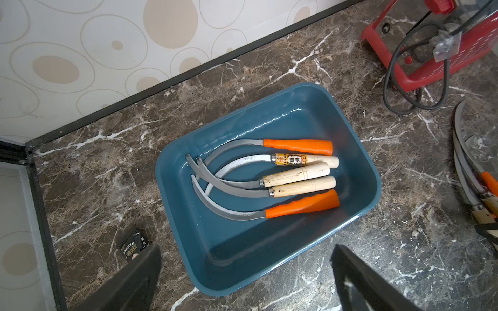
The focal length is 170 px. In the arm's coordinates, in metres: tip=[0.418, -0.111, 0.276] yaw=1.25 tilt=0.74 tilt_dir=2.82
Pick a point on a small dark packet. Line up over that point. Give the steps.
Small dark packet: pixel (133, 243)
Spot straight below the gripper: (246, 220)
Error right in the picture ≈ -0.206 m
Error up in the picture ≈ -0.037 m
Picture right, in the arm's axes = (cos(yaw), sin(yaw)) = (cos(1.25), sin(1.25)) = (0.315, 0.949)
Picture up, in the arm's axes = (-sin(yaw), cos(yaw)) = (-0.949, 0.315)
Move = error right × picture right + error up × picture up = -0.206 × (0.315, 0.949) + (-0.037) × (-0.949, 0.315) = (-0.030, -0.207) m
Goal = tip + move = (0.418, -0.111) + (-0.030, -0.207) = (0.388, -0.318) m
Length of the move = √((-0.030)² + (-0.207)²) = 0.209 m
Lined up to begin with (within 0.02 m)? 0.209 ≥ 0.02, so no
